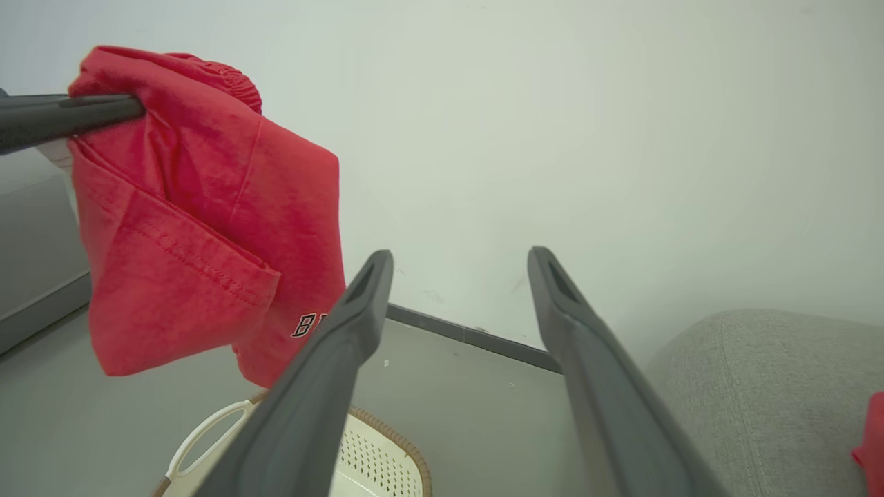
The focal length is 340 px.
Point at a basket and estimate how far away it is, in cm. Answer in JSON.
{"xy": [378, 464], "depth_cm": 45.7}
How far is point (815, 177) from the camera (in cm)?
33.3
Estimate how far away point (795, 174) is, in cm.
34.0
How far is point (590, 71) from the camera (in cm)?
37.8
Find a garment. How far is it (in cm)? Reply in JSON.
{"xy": [207, 187], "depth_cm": 17.0}
